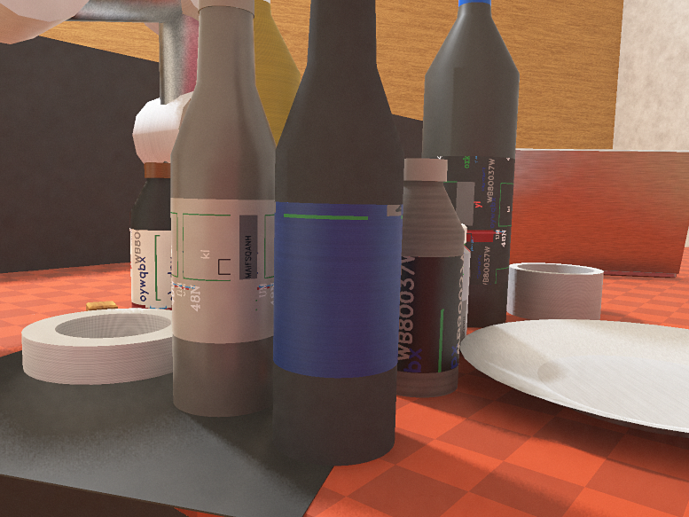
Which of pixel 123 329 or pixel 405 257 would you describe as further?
pixel 123 329

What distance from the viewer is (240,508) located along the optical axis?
8.54 inches

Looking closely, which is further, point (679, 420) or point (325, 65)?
point (679, 420)

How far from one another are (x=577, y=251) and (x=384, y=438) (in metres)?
0.741

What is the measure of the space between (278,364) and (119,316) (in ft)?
0.748

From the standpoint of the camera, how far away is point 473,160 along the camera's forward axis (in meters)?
0.509

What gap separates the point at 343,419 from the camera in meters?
0.250

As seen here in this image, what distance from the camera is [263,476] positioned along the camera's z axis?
24.2 cm

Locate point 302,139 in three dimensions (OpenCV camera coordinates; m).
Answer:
(-0.018, -0.050, 0.242)

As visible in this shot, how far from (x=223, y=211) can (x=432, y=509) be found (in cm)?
17.0

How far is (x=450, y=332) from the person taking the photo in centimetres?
34.2

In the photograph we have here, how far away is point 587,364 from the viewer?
0.407 meters

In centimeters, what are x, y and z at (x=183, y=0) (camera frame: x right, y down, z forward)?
(-16.2, -26.0, 57.7)

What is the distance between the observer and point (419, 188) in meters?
0.339

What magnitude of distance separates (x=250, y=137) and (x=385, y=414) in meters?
0.154

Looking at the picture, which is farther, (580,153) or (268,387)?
(580,153)

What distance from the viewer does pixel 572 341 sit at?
1.461 feet

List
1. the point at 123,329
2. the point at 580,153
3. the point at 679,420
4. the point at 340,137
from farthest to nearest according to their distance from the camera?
1. the point at 580,153
2. the point at 123,329
3. the point at 679,420
4. the point at 340,137

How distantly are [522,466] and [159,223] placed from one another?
1.149 feet

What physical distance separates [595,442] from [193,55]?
522 mm

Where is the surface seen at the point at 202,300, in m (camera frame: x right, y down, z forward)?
(-0.074, 0.022, 0.298)

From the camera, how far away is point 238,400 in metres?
0.306

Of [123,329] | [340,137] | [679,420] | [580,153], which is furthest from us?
[580,153]
